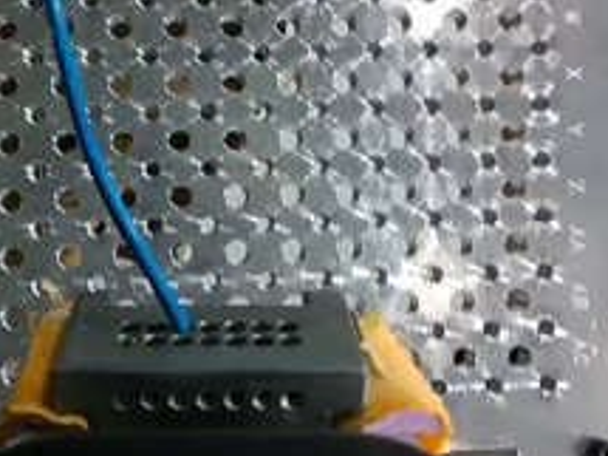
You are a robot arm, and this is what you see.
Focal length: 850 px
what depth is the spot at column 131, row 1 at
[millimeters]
294 mm, roughly.
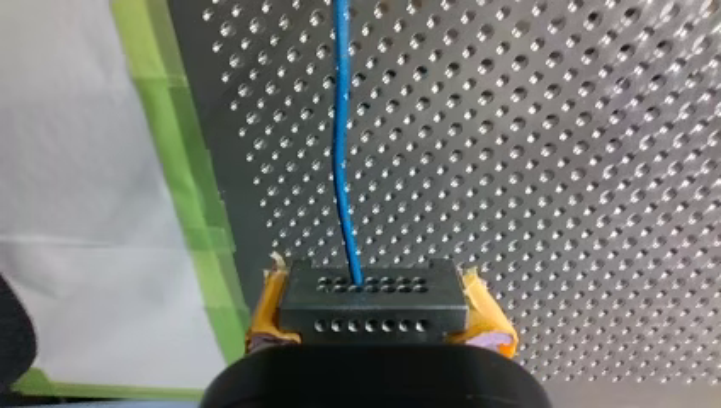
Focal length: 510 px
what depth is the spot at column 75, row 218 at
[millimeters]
457 mm, roughly.
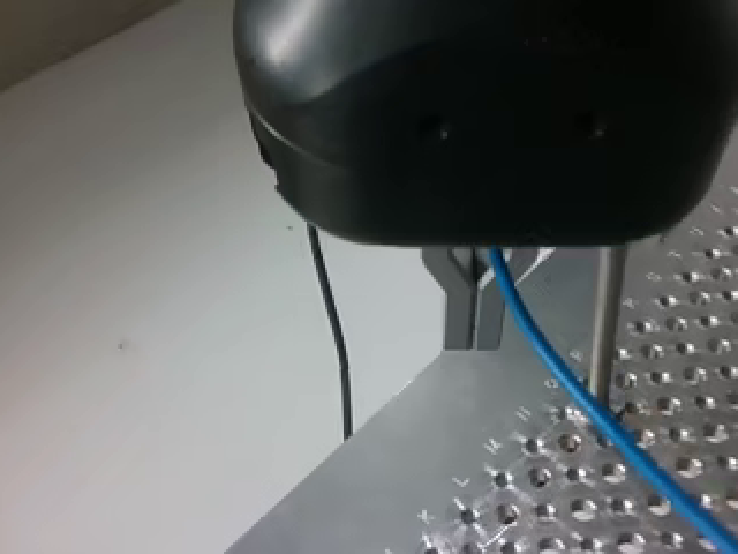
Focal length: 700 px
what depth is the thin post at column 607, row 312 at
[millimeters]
236 mm, roughly.
